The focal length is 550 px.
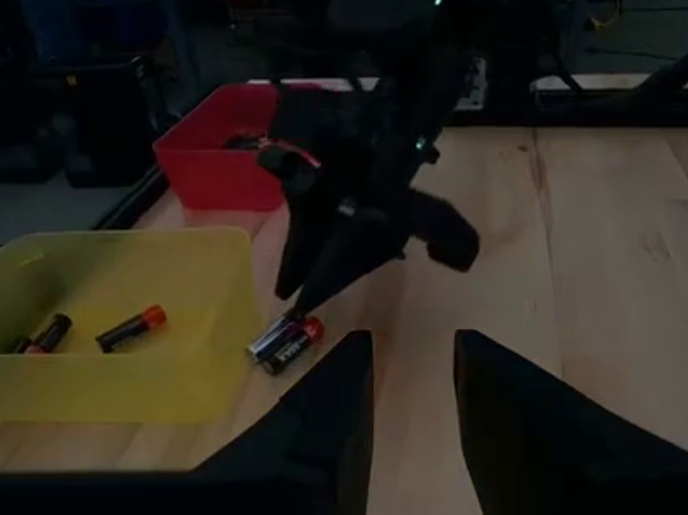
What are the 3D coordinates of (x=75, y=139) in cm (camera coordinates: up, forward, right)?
(53.3, 250.5, -120.8)

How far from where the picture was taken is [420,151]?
1.216 feet

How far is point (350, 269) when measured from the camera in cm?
36.5

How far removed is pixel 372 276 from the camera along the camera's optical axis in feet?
1.446

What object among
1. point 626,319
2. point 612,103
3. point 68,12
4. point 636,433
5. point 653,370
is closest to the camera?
point 636,433

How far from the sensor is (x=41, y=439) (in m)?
0.340

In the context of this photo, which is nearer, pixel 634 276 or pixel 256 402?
pixel 256 402

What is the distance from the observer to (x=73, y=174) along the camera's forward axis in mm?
2589

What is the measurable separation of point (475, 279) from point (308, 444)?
376 mm

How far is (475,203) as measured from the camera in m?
0.515

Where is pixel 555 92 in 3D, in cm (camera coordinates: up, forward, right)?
(20.4, 66.4, 26.2)

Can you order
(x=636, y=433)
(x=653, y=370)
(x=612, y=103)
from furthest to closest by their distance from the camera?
1. (x=612, y=103)
2. (x=653, y=370)
3. (x=636, y=433)

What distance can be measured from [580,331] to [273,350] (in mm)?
209

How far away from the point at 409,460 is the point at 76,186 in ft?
8.660

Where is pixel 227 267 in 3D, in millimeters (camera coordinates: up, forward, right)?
(-8, 407, -85)

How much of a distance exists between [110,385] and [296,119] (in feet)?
0.630

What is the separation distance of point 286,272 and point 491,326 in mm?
148

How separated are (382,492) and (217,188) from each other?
0.349m

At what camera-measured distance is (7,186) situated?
8.709 ft

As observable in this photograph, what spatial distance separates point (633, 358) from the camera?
341mm

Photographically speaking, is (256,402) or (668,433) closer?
(668,433)

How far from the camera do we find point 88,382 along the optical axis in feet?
1.055

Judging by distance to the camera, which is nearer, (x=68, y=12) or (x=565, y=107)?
(x=565, y=107)
